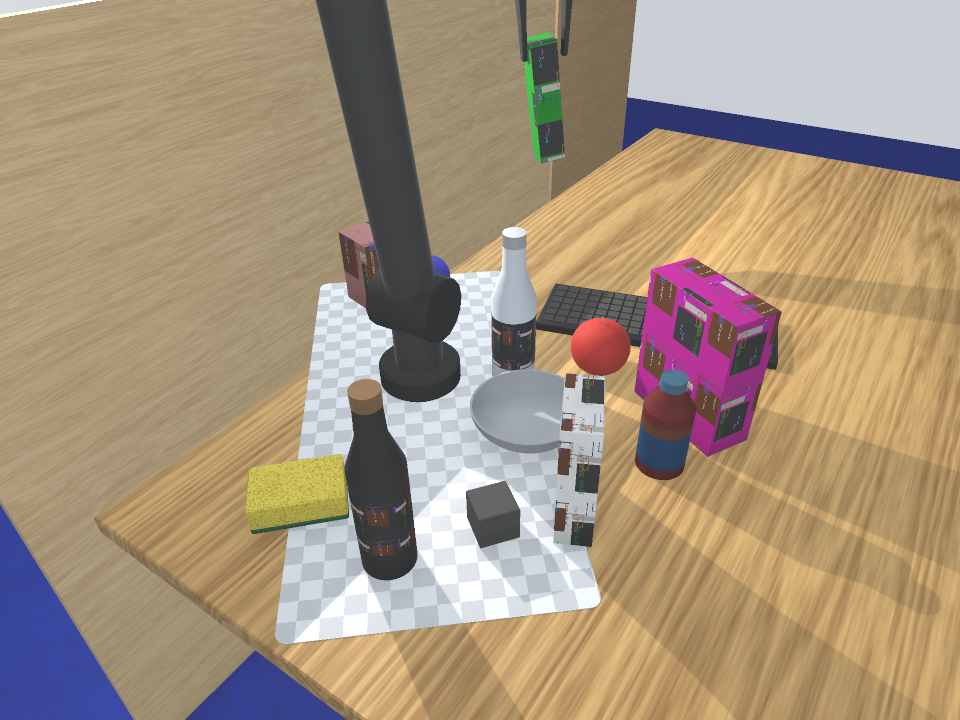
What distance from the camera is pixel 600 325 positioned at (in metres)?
0.973

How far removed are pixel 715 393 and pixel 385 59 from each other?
515 millimetres

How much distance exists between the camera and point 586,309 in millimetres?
1120

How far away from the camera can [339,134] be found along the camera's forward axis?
1.378 m

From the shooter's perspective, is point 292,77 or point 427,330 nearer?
point 427,330

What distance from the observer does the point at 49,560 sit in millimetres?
1150

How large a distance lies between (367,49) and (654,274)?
41.8 centimetres

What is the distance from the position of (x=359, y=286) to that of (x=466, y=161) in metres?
0.740

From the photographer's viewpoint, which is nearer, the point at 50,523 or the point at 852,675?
the point at 852,675

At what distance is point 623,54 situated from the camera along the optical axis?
2850 mm

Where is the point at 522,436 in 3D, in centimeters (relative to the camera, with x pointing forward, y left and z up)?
(90.1, -5.5, -9.8)

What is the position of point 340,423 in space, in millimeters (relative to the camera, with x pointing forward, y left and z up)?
(935, 186, -85)

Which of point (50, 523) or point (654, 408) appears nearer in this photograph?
point (654, 408)

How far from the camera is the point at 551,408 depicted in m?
0.939

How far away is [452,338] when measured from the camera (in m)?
1.092

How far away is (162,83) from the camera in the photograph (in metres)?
1.049

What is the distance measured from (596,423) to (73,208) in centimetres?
81.2
